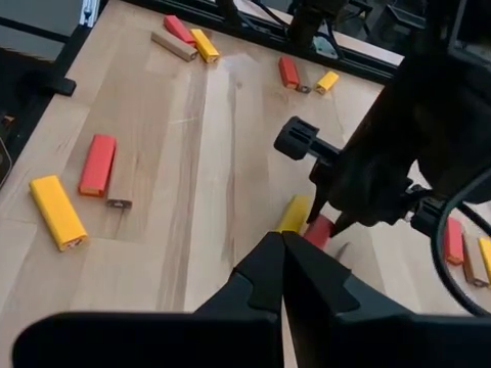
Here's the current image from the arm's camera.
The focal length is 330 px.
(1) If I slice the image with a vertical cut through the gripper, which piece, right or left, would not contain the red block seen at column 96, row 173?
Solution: right
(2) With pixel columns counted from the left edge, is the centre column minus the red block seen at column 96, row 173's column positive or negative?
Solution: positive
